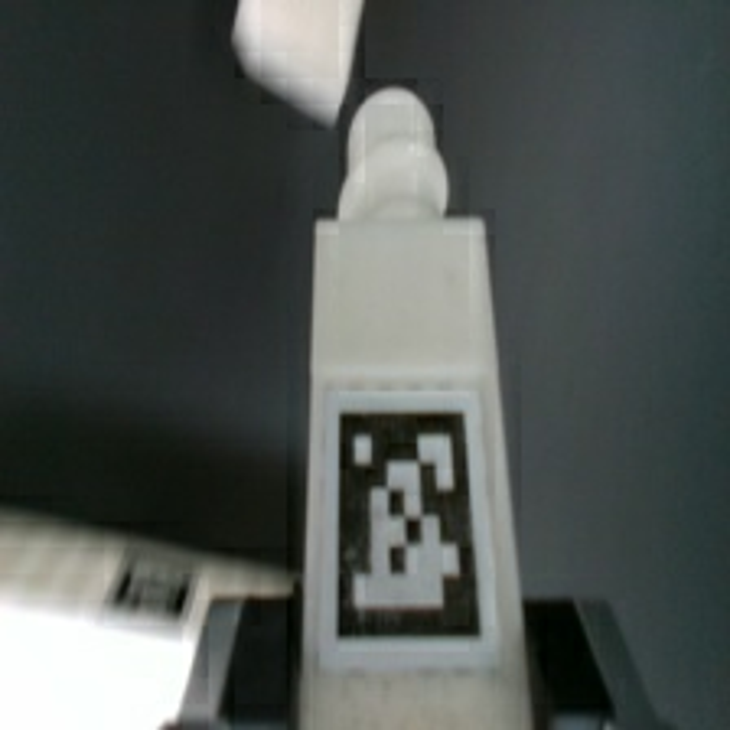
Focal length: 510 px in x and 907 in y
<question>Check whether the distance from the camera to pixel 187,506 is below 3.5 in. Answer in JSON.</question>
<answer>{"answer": false}</answer>
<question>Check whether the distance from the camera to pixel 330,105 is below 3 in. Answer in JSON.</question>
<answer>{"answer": false}</answer>
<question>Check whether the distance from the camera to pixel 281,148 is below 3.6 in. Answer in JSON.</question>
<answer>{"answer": false}</answer>
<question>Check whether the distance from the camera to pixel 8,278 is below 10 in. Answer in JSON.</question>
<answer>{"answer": true}</answer>
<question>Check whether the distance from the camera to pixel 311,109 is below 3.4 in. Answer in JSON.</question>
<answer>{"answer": false}</answer>
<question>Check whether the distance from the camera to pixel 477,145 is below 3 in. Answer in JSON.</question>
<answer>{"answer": false}</answer>
